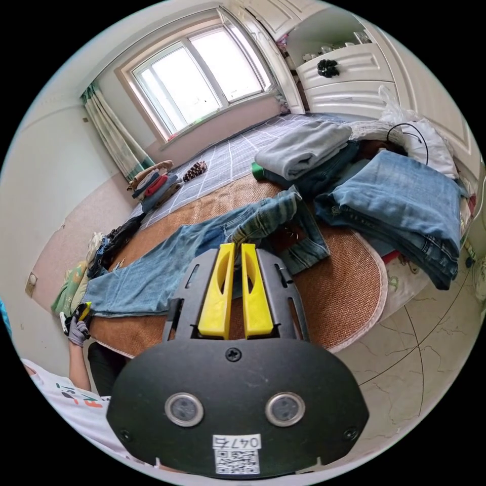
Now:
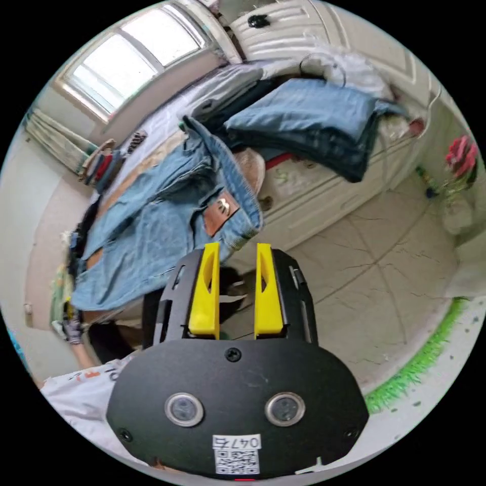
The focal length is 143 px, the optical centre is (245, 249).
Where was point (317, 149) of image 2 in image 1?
[428, 256]
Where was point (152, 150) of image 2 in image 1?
[213, 188]
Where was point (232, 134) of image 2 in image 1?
[337, 208]
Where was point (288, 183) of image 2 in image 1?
[398, 291]
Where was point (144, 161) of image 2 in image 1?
[203, 197]
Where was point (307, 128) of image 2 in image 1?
[429, 233]
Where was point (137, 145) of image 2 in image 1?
[195, 175]
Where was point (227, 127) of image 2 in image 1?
[340, 201]
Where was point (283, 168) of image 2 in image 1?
[393, 271]
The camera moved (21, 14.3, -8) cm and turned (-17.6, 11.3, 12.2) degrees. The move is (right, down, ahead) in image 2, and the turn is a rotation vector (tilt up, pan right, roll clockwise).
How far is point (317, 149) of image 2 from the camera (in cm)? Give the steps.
In image 1: (428, 256)
Lens distortion: too large to triangulate
Depth: about 31.8 cm
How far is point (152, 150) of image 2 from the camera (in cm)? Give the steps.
In image 1: (213, 188)
Lens distortion: too large to triangulate
Depth: about 82.2 cm
